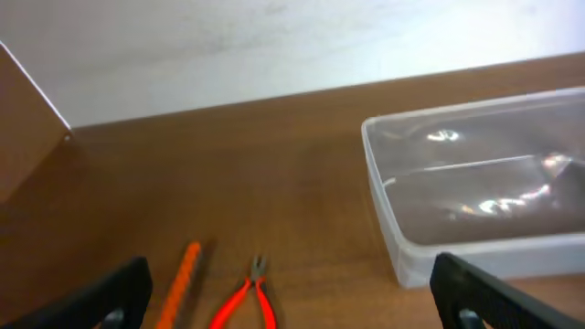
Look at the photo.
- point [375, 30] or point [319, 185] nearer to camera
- The nearer one is point [319, 185].
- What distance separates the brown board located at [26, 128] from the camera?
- Somewhere near 58.6 cm.
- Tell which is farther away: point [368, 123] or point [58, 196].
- I'd go with point [58, 196].
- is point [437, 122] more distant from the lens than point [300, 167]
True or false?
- false
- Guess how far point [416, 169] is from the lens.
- Its depth is about 41.9 cm.
